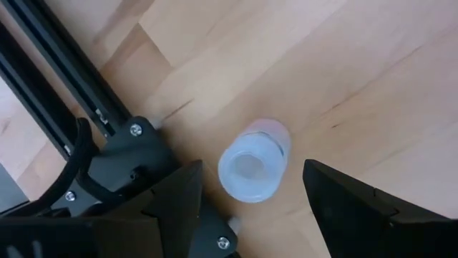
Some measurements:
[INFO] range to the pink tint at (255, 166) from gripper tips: 0.004 m
